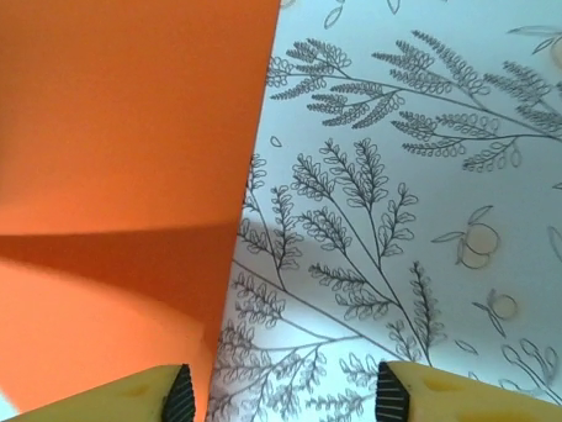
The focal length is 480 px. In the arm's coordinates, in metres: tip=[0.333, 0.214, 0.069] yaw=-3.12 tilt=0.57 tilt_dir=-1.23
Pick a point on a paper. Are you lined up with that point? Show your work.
Paper: pixel (79, 91)
Spot straight below the gripper: (320, 334)
Offset right in the image ≈ -0.062 m
Offset up in the image ≈ 0.072 m
Image right, in the arm's axes = (cos(yaw), sin(yaw)) = (cos(-3.12), sin(-3.12)) = (-1.000, -0.022)
Image up, in the arm's axes = (-sin(yaw), cos(yaw)) = (0.022, -1.000)
Move = offset right × image right + offset up × image up = -0.062 × (-1.000, -0.022) + 0.072 × (0.022, -1.000) = (0.064, -0.071) m
Target = tip + move = (0.333, 0.214) + (0.064, -0.071) = (0.397, 0.143) m
Length of the move = √(0.064² + (-0.071)²) = 0.096 m
Lined up (within 0.02 m)? 0.096 ≥ 0.02, so no
